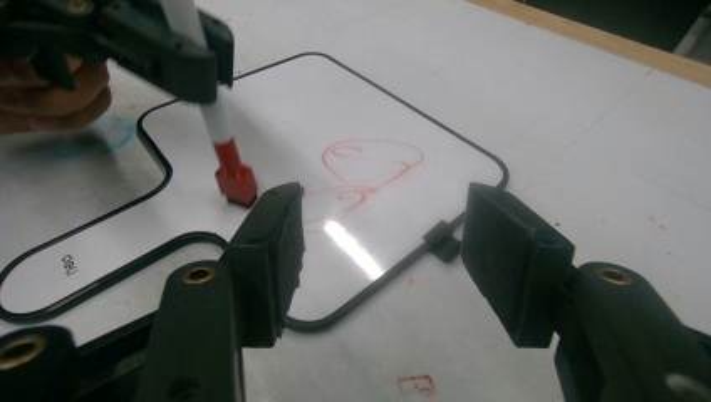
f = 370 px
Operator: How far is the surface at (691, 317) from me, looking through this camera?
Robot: 163 mm
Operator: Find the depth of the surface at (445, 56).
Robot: 322 mm
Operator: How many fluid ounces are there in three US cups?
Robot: There are 24 US fluid ounces in three US cups.
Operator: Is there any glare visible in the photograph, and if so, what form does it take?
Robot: Yes, a bright, elongated streak of reflected light is visible on a glossy surface.
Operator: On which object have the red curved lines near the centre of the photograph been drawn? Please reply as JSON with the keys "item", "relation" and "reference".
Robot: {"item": "red curved lines", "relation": "on", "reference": "black-edged white board"}
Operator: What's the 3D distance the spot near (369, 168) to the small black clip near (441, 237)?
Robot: 62 mm
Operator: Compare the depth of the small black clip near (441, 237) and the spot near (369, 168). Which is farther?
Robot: The spot near (369, 168)
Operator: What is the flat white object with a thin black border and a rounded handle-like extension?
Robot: It appears to be a small handheld whiteboard.
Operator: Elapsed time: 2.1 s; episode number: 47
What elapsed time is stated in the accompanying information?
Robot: The stated elapsed time is 2.1 s.
